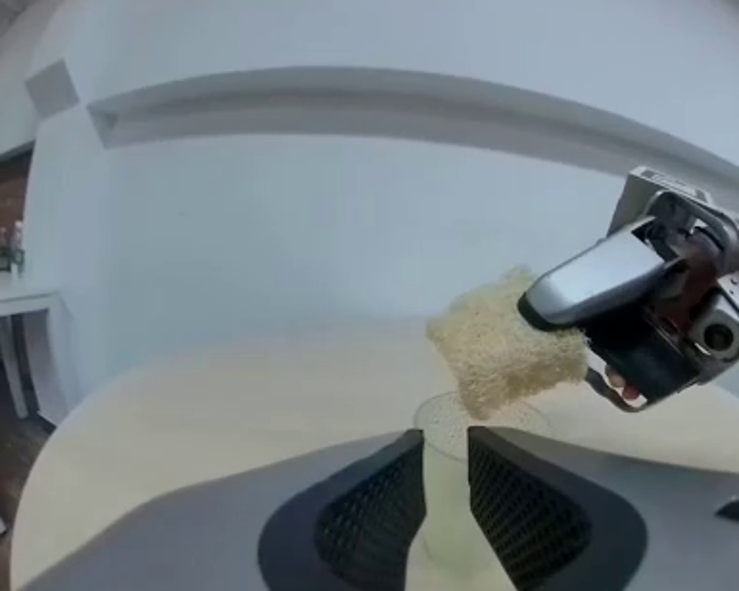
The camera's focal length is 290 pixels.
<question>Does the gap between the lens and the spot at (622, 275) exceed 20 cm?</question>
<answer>No</answer>
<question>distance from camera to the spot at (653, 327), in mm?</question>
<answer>113 mm</answer>
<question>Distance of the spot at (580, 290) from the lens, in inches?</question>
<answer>4.0 in</answer>
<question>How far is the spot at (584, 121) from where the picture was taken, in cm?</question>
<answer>66.0 cm</answer>
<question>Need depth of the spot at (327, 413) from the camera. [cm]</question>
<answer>35.9 cm</answer>
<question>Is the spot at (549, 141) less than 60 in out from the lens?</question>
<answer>Yes</answer>
